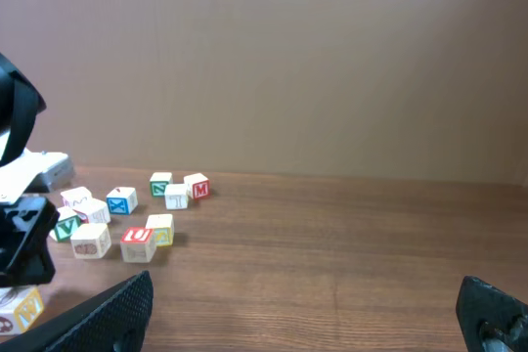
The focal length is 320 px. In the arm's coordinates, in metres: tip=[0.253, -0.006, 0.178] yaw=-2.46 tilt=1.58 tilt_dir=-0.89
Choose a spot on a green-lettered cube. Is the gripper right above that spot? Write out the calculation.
Green-lettered cube: pixel (69, 221)
Going straight down, the gripper lands: below the picture
Error right in the picture ≈ -0.293 m
Error up in the picture ≈ 0.271 m
Picture right, in the arm's axes = (cos(yaw), sin(yaw)) = (cos(-2.46), sin(-2.46)) = (-0.777, -0.630)
Picture up, in the arm's axes = (-sin(yaw), cos(yaw)) = (0.630, -0.777)
Move = error right * picture right + error up * picture up = -0.293 * (-0.777, -0.630) + 0.271 * (0.630, -0.777) = (0.398, -0.026) m
Target = tip + move = (0.253, -0.006) + (0.398, -0.026) = (0.651, -0.032) m
Length of the move = sqrt(0.398^2 + (-0.026)^2) = 0.399 m
Lined up (within 0.02 m)? 0.399 >= 0.02, so no
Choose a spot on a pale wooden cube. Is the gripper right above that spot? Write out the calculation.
Pale wooden cube: pixel (91, 242)
Going straight down, the gripper lands: below the picture
Error right in the picture ≈ -0.240 m
Error up in the picture ≈ 0.231 m
Picture right, in the arm's axes = (cos(yaw), sin(yaw)) = (cos(-2.46), sin(-2.46)) = (-0.777, -0.630)
Picture up, in the arm's axes = (-sin(yaw), cos(yaw)) = (0.630, -0.777)
Move = error right * picture right + error up * picture up = -0.240 * (-0.777, -0.630) + 0.231 * (0.630, -0.777) = (0.332, -0.028) m
Target = tip + move = (0.253, -0.006) + (0.332, -0.028) = (0.585, -0.034) m
Length of the move = sqrt(0.332^2 + (-0.028)^2) = 0.333 m
Lined up (within 0.02 m)? 0.333 >= 0.02, so no
